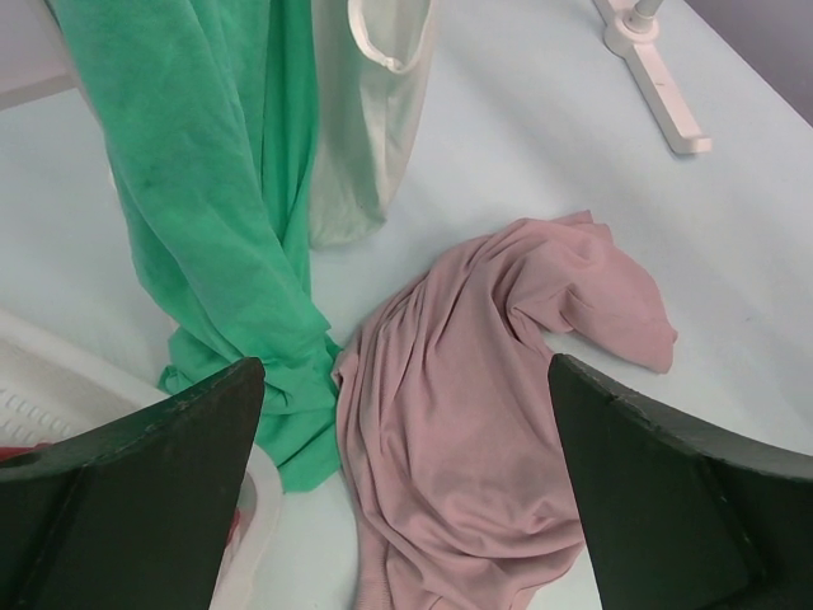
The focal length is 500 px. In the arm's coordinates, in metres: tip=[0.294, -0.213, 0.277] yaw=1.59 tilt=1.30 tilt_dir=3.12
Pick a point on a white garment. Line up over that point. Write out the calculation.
White garment: pixel (374, 43)
Going straight down, the gripper lands at: (369, 462)
Offset right in the image ≈ -0.012 m
Offset up in the image ≈ 0.206 m
Image right, in the arm's axes = (cos(yaw), sin(yaw)) = (cos(1.59), sin(1.59)) = (-0.019, 1.000)
Image up, in the arm's axes = (-sin(yaw), cos(yaw)) = (-1.000, -0.019)
Move = offset right · image right + offset up · image up = -0.012 · (-0.019, 1.000) + 0.206 · (-1.000, -0.019) = (-0.206, -0.016) m
New position = tip + move = (0.294, -0.213) + (-0.206, -0.016) = (0.088, -0.229) m
Length of the move = √((-0.206)² + (-0.016)²) = 0.207 m
Lined up to begin with (within 0.02 m)? 0.207 ≥ 0.02, so no
